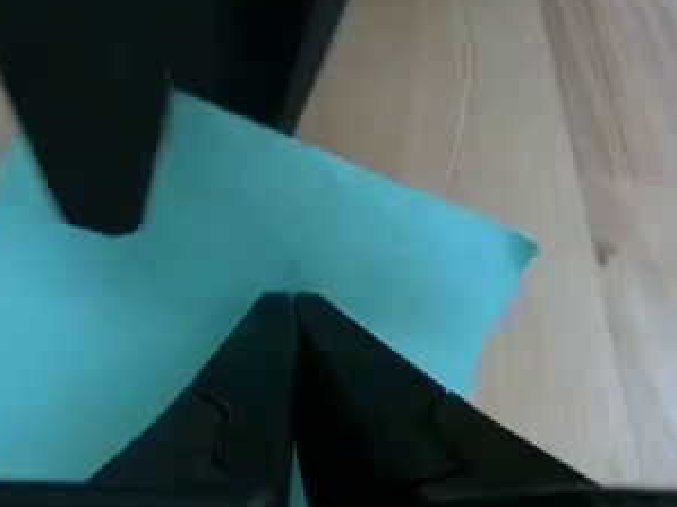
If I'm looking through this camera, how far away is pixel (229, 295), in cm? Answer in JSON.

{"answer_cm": 10.0}

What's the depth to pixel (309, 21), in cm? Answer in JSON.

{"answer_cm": 10.0}

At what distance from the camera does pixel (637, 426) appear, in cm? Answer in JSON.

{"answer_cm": 11.0}

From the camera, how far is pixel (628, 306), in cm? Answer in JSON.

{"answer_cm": 11.6}

